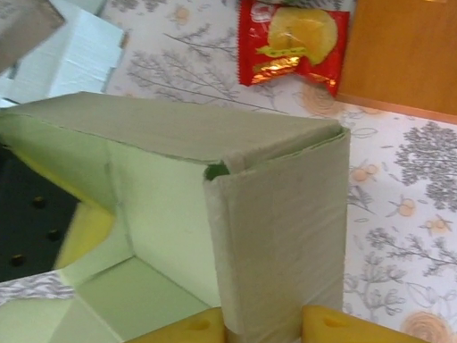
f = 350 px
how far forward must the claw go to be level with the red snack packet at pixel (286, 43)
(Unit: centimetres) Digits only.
24.9
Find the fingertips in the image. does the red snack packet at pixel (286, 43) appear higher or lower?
Higher.
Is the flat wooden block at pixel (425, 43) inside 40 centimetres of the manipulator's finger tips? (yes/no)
Yes.
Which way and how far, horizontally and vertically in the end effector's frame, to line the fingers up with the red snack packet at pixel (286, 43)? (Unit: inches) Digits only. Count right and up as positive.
[+0.8, +2.4]
